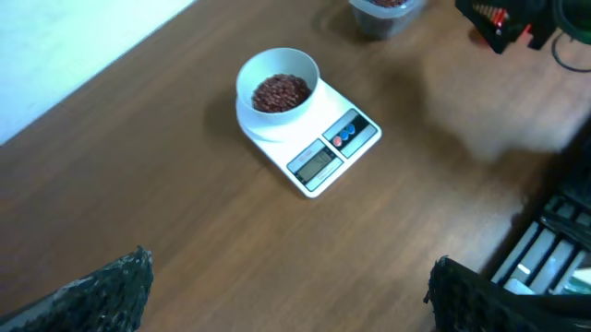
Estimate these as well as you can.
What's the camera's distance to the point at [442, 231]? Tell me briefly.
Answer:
399 millimeters.
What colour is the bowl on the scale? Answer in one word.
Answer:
White
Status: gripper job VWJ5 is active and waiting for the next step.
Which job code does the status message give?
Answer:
VWJ5
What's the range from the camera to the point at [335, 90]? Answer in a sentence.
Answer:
Its depth is about 482 millimeters.
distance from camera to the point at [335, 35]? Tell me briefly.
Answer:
566 millimeters from the camera.
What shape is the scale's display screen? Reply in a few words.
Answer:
A small rectangle
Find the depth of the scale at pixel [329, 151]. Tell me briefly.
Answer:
Roughly 446 millimeters from the viewpoint.
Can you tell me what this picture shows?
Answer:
A white bowl of dark reddish-brown beans or beads sits on a digital scale on a brown wooden surface, with a clear container and some dark equipment near the edges.
